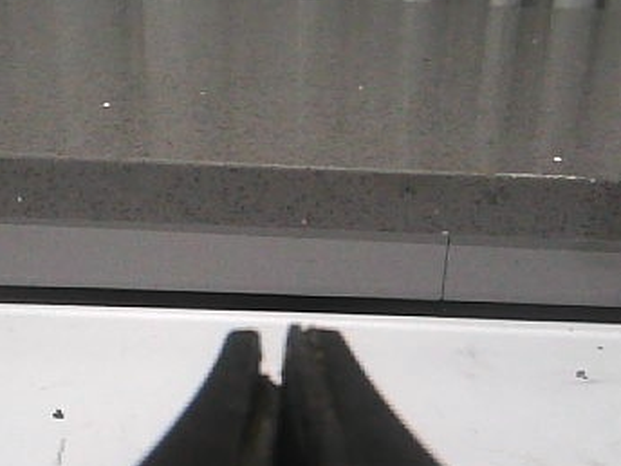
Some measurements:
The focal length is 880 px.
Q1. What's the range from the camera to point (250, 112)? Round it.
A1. 61 cm

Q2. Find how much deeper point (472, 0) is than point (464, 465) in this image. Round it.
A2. 71 cm

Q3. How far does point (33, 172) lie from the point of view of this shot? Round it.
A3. 51 cm

